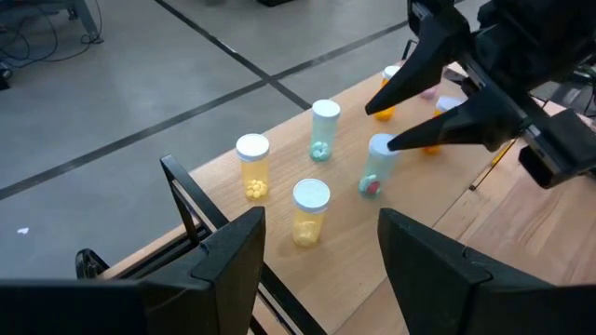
The physical width of the white cap at (311, 190) comes out to 26 mm.
The real-world distance between the white cap at (311, 190) and the yellow bottle at (251, 144) is approximately 64 mm.
The real-world width of the yellow bottle at (251, 144) is close to 22 mm.
